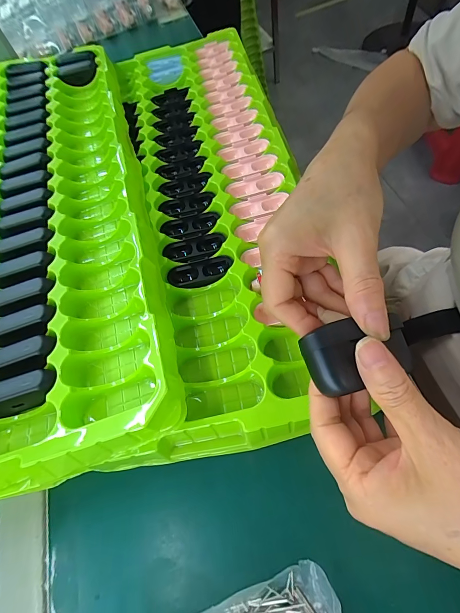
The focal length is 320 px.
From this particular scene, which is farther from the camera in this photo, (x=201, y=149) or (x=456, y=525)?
(x=201, y=149)

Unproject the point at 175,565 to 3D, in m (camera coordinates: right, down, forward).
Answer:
(-0.037, 0.175, 0.214)

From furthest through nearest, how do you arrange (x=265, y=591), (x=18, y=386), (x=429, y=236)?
(x=429, y=236) > (x=18, y=386) > (x=265, y=591)

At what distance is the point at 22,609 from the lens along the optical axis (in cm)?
21.7

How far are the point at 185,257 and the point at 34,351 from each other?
155 millimetres

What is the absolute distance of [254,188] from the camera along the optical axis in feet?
1.162

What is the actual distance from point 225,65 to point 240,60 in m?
0.029

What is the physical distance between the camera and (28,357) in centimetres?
25.1

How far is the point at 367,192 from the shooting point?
0.172 meters

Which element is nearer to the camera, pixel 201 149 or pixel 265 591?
pixel 265 591

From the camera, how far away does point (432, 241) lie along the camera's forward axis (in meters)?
1.280

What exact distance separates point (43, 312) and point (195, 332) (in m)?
0.129

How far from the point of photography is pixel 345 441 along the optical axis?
16.8cm

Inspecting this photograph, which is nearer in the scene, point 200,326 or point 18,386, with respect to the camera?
point 18,386

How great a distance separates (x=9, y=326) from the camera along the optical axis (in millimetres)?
267

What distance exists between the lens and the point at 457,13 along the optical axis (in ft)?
0.792

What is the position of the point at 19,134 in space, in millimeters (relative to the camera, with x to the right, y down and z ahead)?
(-266, -218, 401)

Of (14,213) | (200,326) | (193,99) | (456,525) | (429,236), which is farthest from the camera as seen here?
(429,236)

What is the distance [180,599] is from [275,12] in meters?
2.166

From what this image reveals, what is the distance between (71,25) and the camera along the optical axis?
57.8cm

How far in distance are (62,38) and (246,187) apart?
1.760 ft

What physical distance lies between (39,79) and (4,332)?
1.308 ft

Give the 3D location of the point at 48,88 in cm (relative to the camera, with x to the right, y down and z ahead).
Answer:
(-25.1, -30.2, 43.8)
